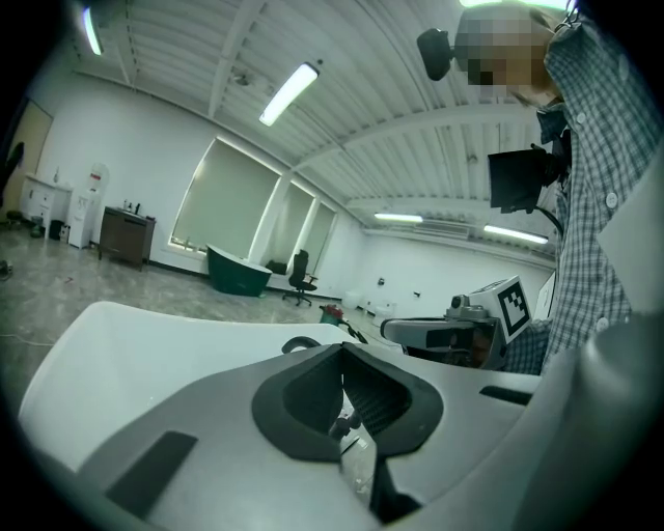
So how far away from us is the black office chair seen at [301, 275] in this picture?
roughly 368.0 centimetres
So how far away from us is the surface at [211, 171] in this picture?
roughly 231.4 centimetres
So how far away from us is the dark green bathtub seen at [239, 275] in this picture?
roughly 247.4 centimetres
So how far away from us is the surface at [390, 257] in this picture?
roughly 480.7 centimetres
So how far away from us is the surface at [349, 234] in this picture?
roughly 509.0 centimetres
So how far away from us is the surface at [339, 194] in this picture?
roughly 412.8 centimetres
